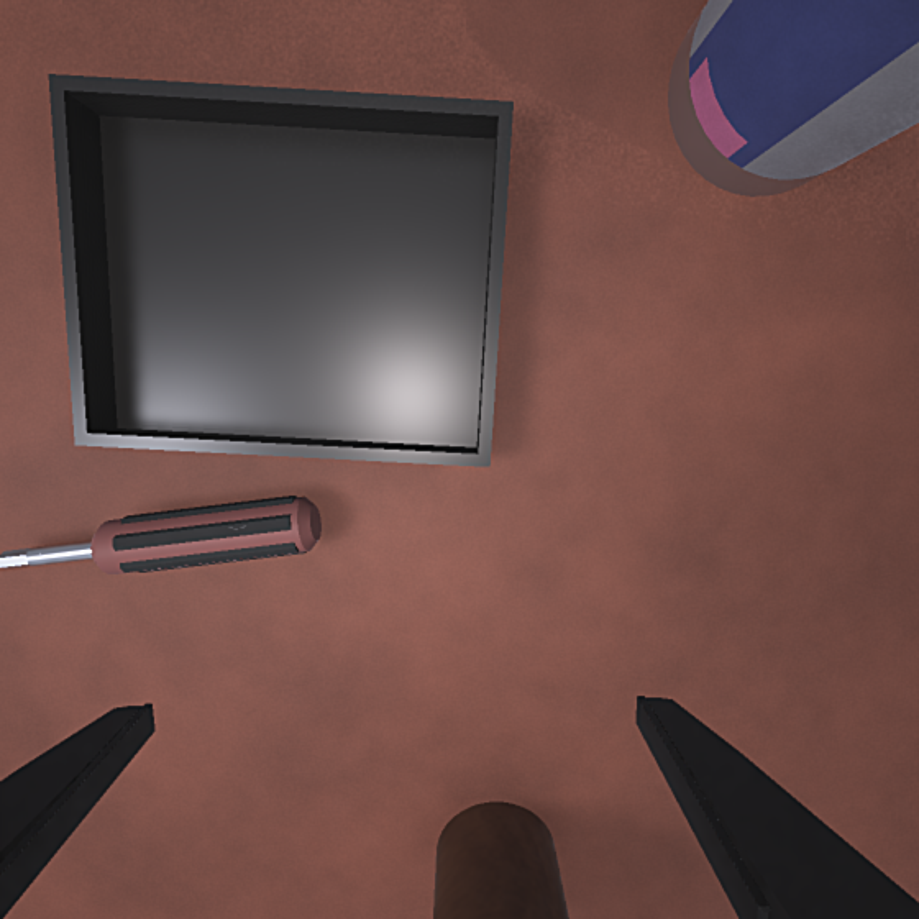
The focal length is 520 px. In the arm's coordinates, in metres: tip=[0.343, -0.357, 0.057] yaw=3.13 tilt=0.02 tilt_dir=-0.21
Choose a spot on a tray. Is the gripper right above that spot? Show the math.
Tray: pixel (281, 268)
Where the gripper would land: (426, 552)
Gap right in the picture ≈ -0.043 m
Gap up in the picture ≈ 0.096 m
Picture right, in the arm's axes = (cos(yaw), sin(yaw)) = (cos(3.13), sin(3.13)) = (-1.000, 0.012)
Picture up, in the arm's axes = (-sin(yaw), cos(yaw)) = (-0.012, -1.000)
Move = gap right × picture right + gap up × picture up = -0.043 × (-1.000, 0.012) + 0.096 × (-0.012, -1.000) = (0.042, -0.097) m
Target = tip + move = (0.343, -0.357) + (0.042, -0.097) = (0.385, -0.454) m
Length of the move = √(0.042² + (-0.097)²) = 0.106 m
Lined up (within 0.02 m)? 0.106 ≥ 0.02, so no
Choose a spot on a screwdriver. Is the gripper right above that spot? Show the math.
Screwdriver: pixel (189, 537)
Where the gripper would land: (426, 552)
Gap right in the picture ≈ -0.072 m
Gap up in the picture ≈ 0.012 m
Picture right, in the arm's axes = (cos(yaw), sin(yaw)) = (cos(3.13), sin(3.13)) = (-1.000, 0.012)
Picture up, in the arm's axes = (-sin(yaw), cos(yaw)) = (-0.012, -1.000)
Move = gap right × picture right + gap up × picture up = -0.072 × (-1.000, 0.012) + 0.012 × (-0.012, -1.000) = (0.072, -0.013) m
Target = tip + move = (0.343, -0.357) + (0.072, -0.013) = (0.415, -0.370) m
Length of the move = √(0.072² + (-0.013)²) = 0.073 m
Lined up (within 0.02 m)? 0.073 ≥ 0.02, so no
